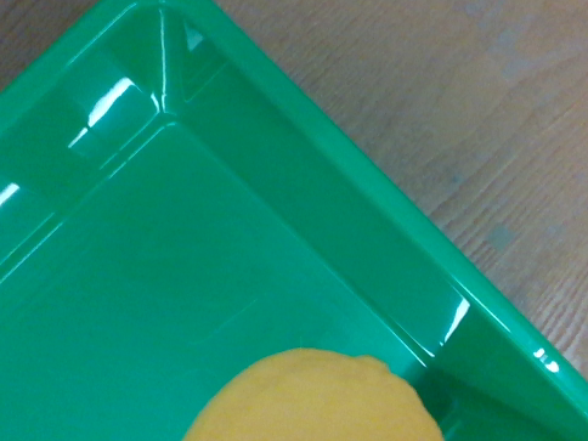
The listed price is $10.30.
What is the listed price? The listed price is $10.30.
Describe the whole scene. A glossy green plastic tray sits at an angle on a brown wood-grain surface. A rounded yellow-orange object is inside it, cut off by the bottom edge of the photo. Bright reflections show on the tray's sides.
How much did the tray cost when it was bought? The photo doesn't show what the tray cost, so I can't tell.
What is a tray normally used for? Holding or carrying items
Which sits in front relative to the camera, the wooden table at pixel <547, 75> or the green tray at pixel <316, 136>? green tray
